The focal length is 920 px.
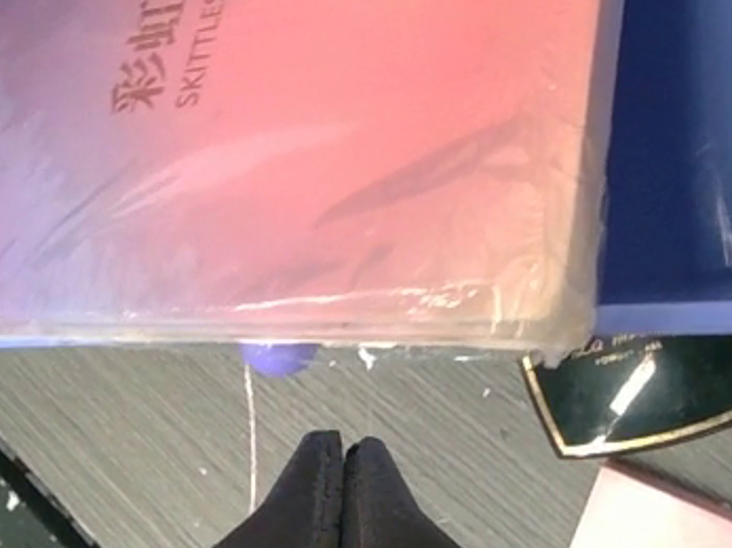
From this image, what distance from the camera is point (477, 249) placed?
13.0 centimetres

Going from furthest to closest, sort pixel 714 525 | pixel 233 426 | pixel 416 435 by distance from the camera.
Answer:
1. pixel 233 426
2. pixel 416 435
3. pixel 714 525

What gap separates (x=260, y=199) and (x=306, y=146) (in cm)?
1.2

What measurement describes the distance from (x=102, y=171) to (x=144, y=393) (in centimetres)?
22.2

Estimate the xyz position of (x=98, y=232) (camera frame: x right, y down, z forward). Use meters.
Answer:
(-0.049, -0.007, 0.168)

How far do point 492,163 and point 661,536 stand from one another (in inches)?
7.07

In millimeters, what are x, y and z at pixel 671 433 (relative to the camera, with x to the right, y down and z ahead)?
(89, 46, 262)

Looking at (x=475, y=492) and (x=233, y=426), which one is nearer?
(x=475, y=492)

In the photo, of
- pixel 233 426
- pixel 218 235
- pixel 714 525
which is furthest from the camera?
pixel 233 426

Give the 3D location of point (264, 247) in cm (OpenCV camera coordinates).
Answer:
(-1.6, -0.4, 14.8)

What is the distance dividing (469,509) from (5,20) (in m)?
0.208

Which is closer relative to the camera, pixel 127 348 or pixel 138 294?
pixel 138 294

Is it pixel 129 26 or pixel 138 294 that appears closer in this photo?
pixel 138 294

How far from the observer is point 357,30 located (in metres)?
0.155

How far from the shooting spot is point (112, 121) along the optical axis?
6.95 inches

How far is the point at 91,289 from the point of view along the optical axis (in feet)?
0.540

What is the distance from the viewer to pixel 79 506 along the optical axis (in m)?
0.400

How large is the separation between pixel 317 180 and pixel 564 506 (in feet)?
0.614

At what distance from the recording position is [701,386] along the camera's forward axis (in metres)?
0.257

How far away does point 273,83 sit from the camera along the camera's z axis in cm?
16.0

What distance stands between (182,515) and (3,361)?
0.394 feet

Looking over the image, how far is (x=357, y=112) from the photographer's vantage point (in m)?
0.149

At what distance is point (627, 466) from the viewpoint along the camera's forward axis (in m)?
0.283
